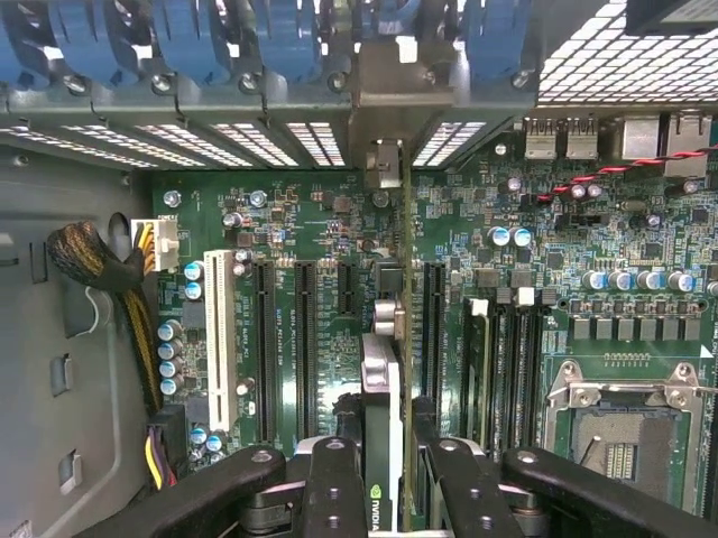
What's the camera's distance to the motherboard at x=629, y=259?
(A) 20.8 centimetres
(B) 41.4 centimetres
(A)
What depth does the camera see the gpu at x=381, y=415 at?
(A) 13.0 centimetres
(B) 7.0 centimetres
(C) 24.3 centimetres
(A)
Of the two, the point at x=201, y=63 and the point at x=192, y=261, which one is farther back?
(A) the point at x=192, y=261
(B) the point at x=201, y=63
(A)
